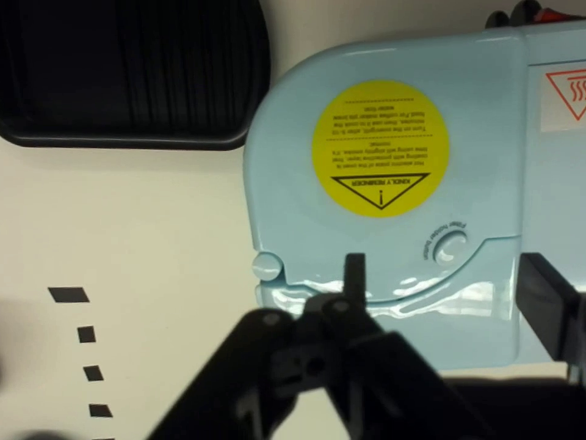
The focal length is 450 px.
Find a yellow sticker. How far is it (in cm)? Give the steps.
Location: (381, 144)
Edge pixels: (312, 148), (448, 148)
Size in pixels = 448 - 312 = 136 px
Actual size: about 6.5 cm
Depth = focal length * actual size / size in pixels = 450 * 6.5 / 136 = 21.5 cm
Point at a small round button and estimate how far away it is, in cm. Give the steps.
Location: (451, 245)
Edge pixels: (443, 265), (456, 231)
Size in pixels = sqrt((456 - 443)^2 + (265 - 231)^2) = 36 px
Actual size: about 1.9 cm
Depth = focal length * actual size / size in pixels = 450 * 1.9 / 36 = 23.8 cm
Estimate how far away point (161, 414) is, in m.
0.529
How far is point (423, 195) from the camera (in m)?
0.219
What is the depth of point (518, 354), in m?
0.249
